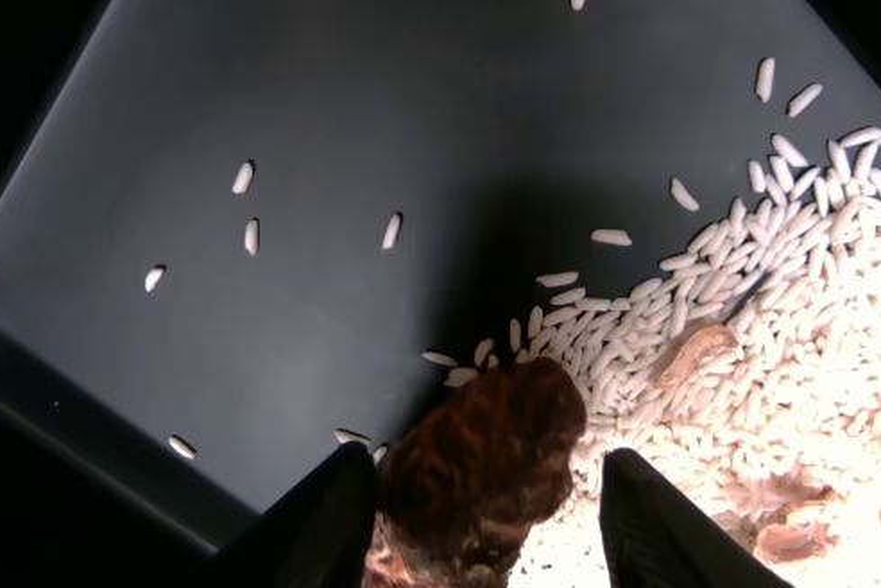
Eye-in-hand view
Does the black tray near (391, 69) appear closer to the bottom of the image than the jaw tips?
no
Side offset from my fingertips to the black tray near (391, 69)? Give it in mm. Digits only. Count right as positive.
-15
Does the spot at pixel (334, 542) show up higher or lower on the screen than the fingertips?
lower
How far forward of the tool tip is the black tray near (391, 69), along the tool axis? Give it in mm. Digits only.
26
